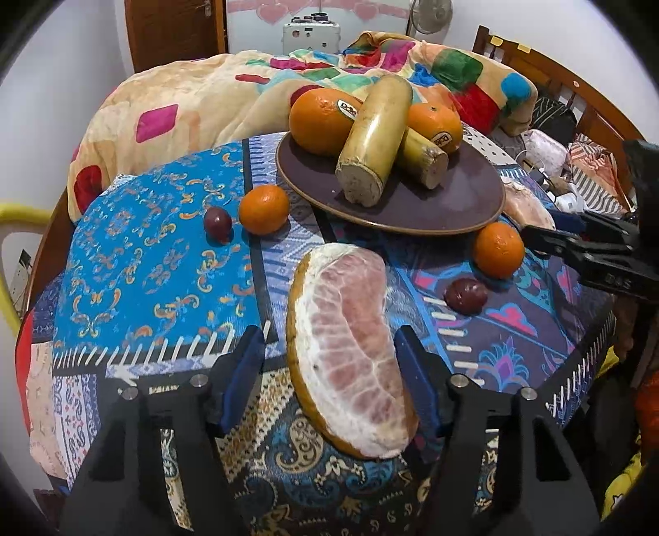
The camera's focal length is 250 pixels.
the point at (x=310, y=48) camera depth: 113.6 centimetres
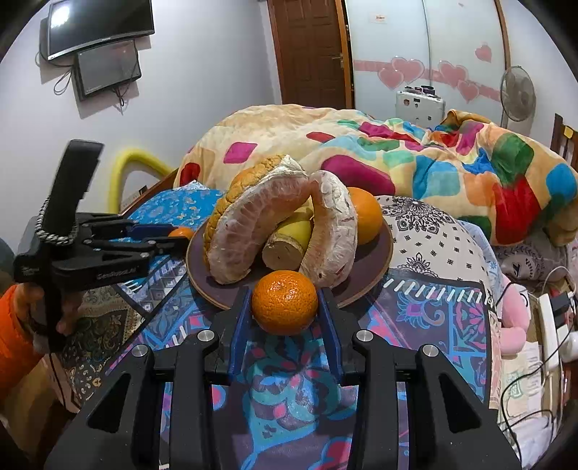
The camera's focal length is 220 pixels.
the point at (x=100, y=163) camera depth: 85.6 centimetres
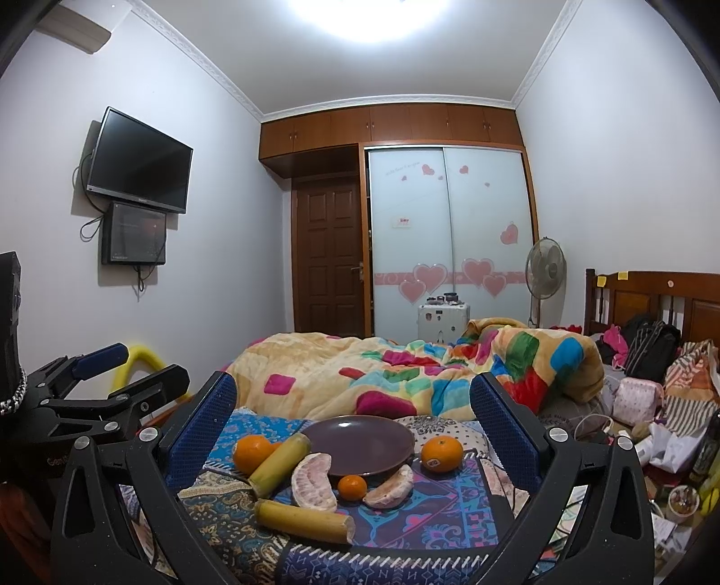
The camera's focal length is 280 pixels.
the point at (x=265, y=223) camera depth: 264.1 centimetres
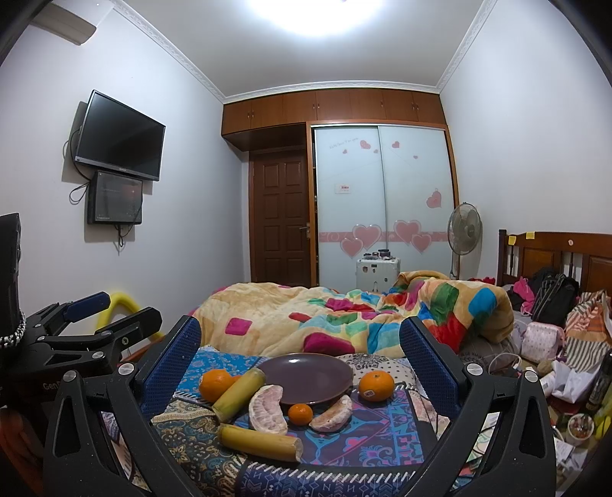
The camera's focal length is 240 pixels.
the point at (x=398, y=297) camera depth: 118.9 centimetres
